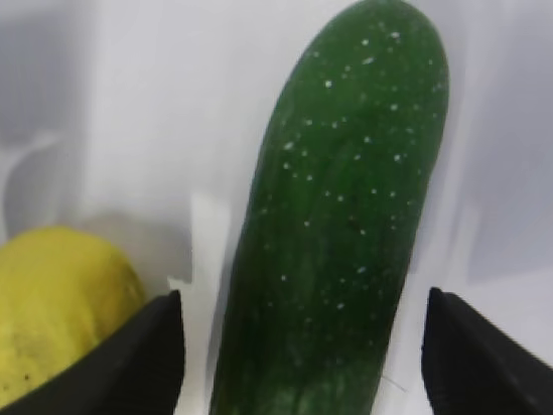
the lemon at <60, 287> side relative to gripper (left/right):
left
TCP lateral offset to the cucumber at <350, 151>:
1 cm right
